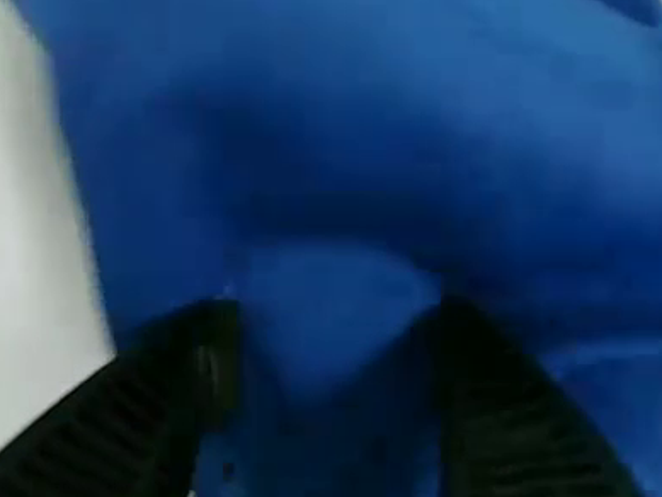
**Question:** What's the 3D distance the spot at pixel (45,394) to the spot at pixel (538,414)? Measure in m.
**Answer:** Approximately 0.10m

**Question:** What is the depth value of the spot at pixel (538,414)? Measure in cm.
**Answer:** Approximately 10cm

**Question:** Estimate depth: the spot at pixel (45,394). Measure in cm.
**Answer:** Approximately 15cm

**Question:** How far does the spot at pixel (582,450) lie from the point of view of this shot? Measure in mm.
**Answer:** Approximately 95mm

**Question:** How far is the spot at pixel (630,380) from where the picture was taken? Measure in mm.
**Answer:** Approximately 128mm

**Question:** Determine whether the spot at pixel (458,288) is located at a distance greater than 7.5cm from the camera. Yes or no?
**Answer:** Yes

